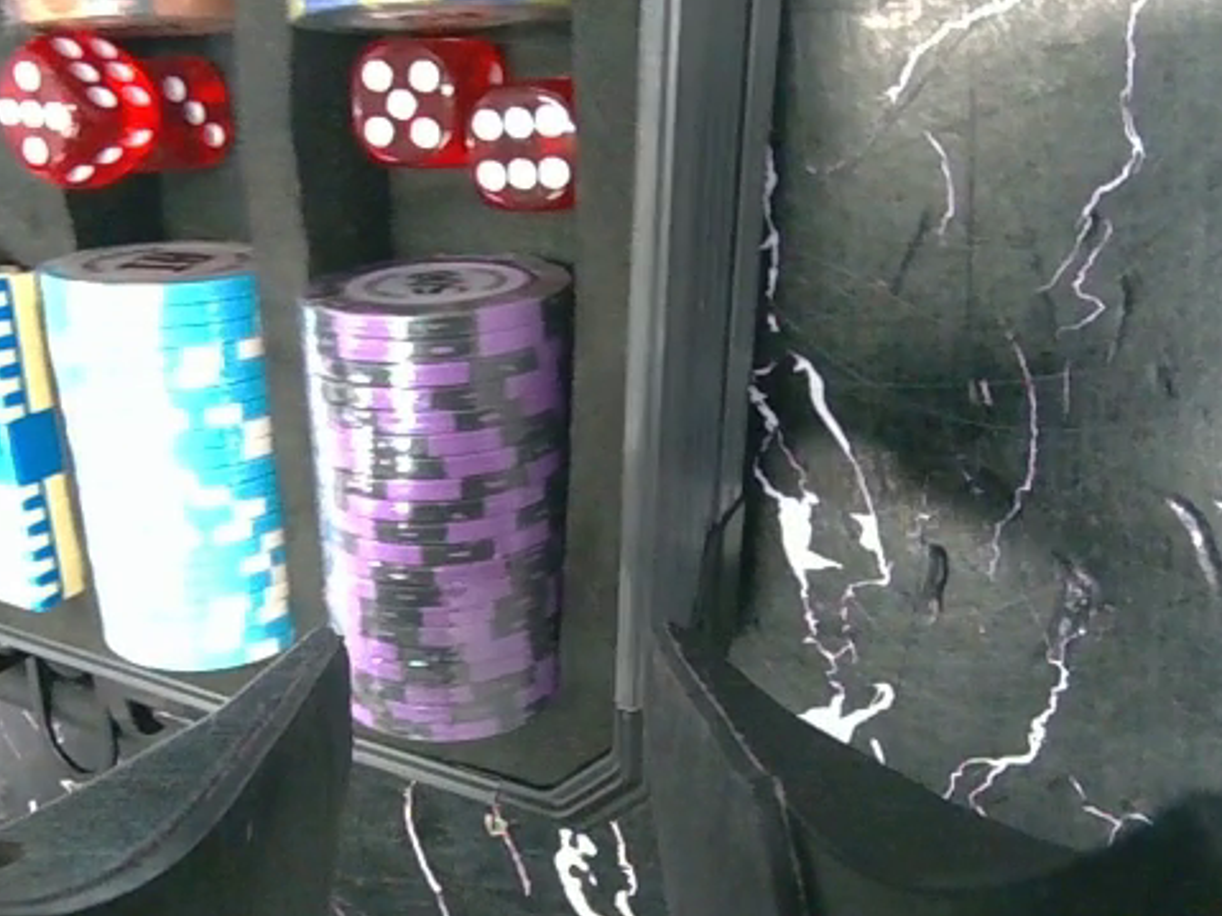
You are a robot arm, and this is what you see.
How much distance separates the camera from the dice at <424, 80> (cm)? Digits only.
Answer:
17
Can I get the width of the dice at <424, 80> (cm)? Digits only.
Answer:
2
